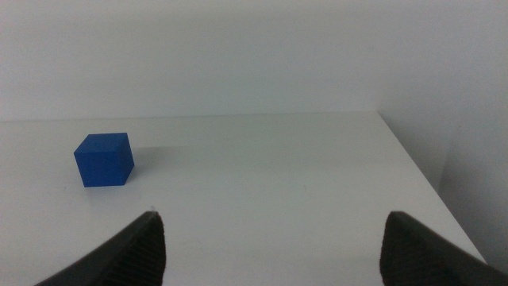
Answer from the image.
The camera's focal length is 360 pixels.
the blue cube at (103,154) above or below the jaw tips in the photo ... Above
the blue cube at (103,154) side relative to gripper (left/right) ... Left
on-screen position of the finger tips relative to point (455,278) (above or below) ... Above
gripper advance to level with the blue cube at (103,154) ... 0.299 m
